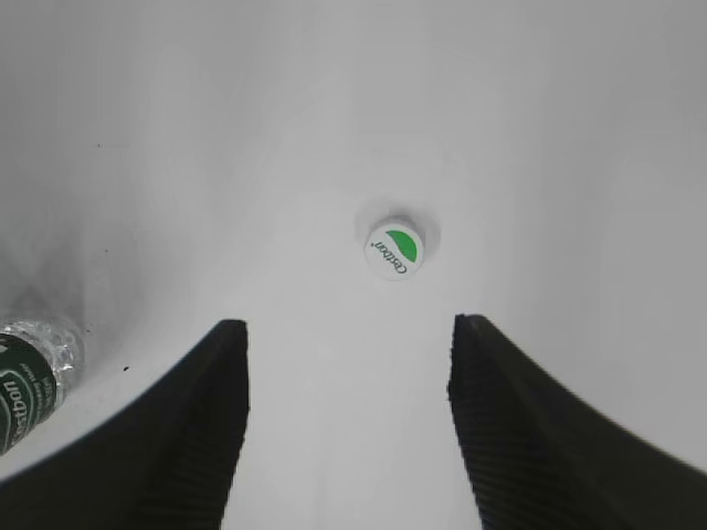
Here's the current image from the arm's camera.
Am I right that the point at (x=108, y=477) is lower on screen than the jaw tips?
Yes.

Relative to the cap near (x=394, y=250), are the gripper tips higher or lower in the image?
In the image, the gripper tips appear lower than the cap near (x=394, y=250).

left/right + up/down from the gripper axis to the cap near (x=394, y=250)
In the end effector's frame, pointing the fingers straight at the cap near (x=394, y=250) calls for a shift of 26 millimeters to the right and 46 millimeters down.

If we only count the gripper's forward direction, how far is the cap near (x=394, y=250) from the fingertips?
Approx. 155 millimeters.

